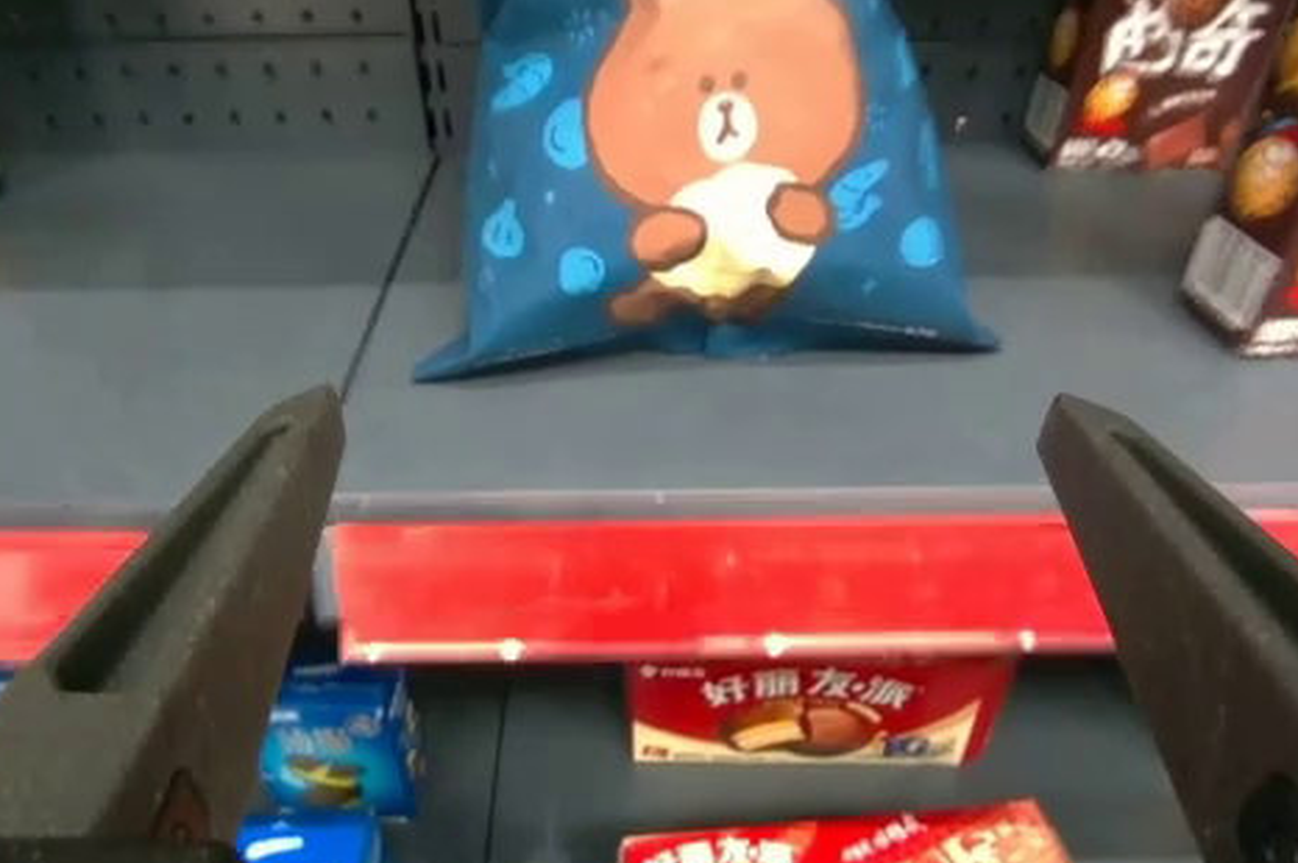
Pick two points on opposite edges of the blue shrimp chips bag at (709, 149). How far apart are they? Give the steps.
Physical span ≈ 14.9 cm
Edge pixels: (472, 162), (933, 138)
Span in pixels = √((933 - 472)² + (162 - 138)²) = 462 px
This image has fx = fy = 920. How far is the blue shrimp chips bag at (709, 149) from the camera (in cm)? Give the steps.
Depth = focal length · physical span / span in pixels = 920 · 14.9 / 462 = 29.7 cm
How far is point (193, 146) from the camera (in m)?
0.475
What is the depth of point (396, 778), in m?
0.576
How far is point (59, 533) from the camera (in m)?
0.270
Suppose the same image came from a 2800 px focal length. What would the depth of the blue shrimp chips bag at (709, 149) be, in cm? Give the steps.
Depth = focal length · physical span / span in pixels = 2800 · 14.9 / 462 = 90.3 cm
